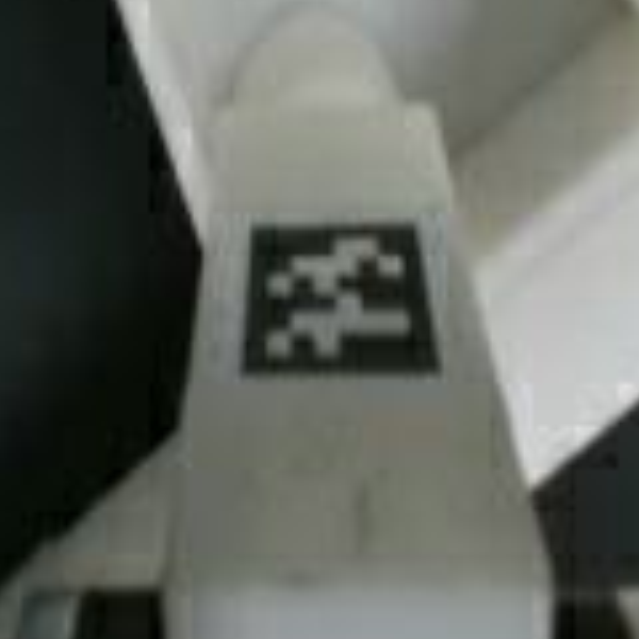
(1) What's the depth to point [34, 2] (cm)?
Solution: 14.3 cm
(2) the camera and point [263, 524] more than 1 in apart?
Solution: yep
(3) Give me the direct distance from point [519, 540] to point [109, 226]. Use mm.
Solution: 105 mm
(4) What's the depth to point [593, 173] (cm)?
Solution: 13.3 cm
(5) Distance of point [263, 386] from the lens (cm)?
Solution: 7.6 cm
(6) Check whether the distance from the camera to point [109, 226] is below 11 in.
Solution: yep
